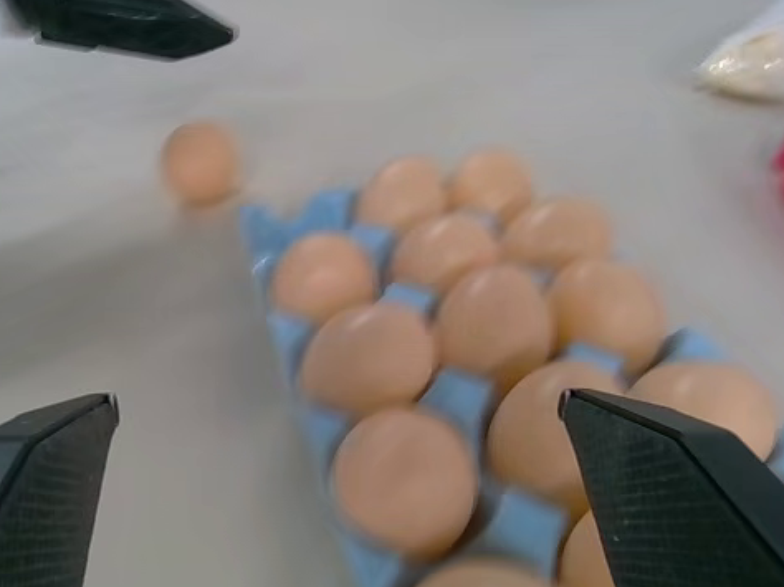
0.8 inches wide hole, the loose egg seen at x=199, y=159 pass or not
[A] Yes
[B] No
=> [B] No
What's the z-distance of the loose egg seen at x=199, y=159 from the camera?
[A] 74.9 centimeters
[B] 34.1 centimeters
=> [B] 34.1 centimeters
